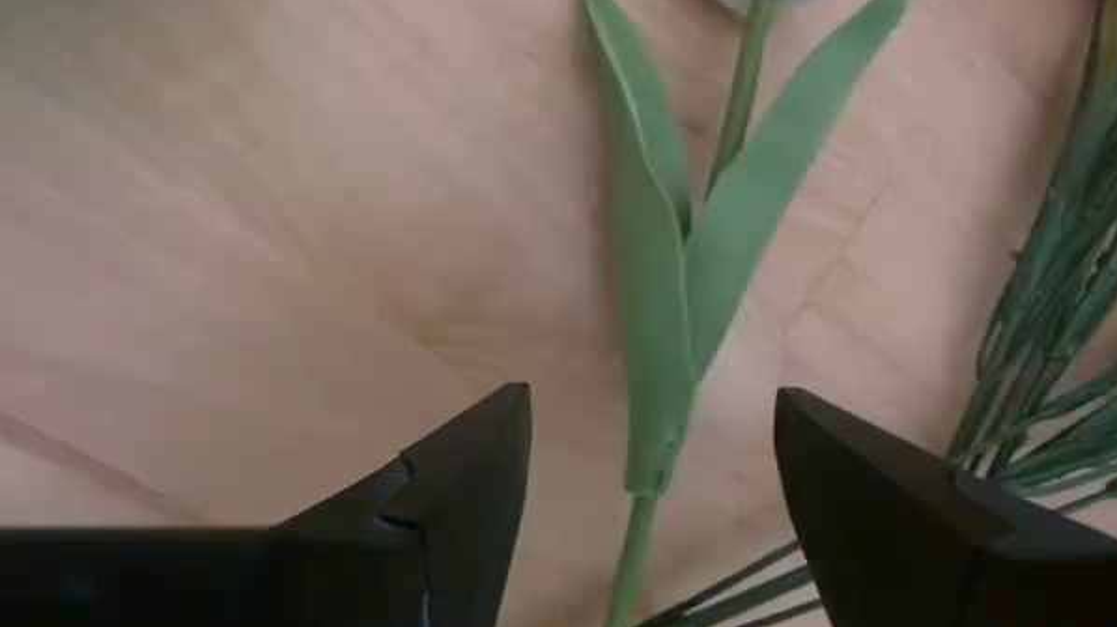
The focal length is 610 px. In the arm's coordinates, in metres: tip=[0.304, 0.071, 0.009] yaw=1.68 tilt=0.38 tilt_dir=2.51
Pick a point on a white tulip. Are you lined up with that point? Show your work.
White tulip: at (686, 243)
Spot straight below the gripper: (654, 400)
Error right in the picture ≈ 0.006 m
Error up in the picture ≈ 0.029 m
Picture right, in the arm's axes = (cos(yaw), sin(yaw)) = (cos(1.68), sin(1.68)) = (-0.109, 0.994)
Picture up, in the arm's axes = (-sin(yaw), cos(yaw)) = (-0.994, -0.109)
Move = error right × picture right + error up × picture up = 0.006 × (-0.109, 0.994) + 0.029 × (-0.994, -0.109) = (-0.029, 0.003) m
Goal = tip + move = (0.304, 0.071) + (-0.029, 0.003) = (0.275, 0.074) m
Distance to move = √((-0.029)² + 0.003²) = 0.029 m
Lined up (within 0.02 m)? 0.029 ≥ 0.02, so no
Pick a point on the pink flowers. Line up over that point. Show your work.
Pink flowers: at (1065, 336)
Spot straight below the gripper: (654, 400)
Error right in the picture ≈ 0.118 m
Error up in the picture ≈ 0.006 m
Picture right, in the arm's axes = (cos(yaw), sin(yaw)) = (cos(1.68), sin(1.68)) = (-0.109, 0.994)
Picture up, in the arm's axes = (-sin(yaw), cos(yaw)) = (-0.994, -0.109)
Move = error right × picture right + error up × picture up = 0.118 × (-0.109, 0.994) + 0.006 × (-0.994, -0.109) = (-0.019, 0.117) m
Goal = tip + move = (0.304, 0.071) + (-0.019, 0.117) = (0.285, 0.188) m
Distance to move = √((-0.019)² + 0.117²) = 0.119 m
Lined up before the move (within 0.02 m)? 0.119 ≥ 0.02, so no
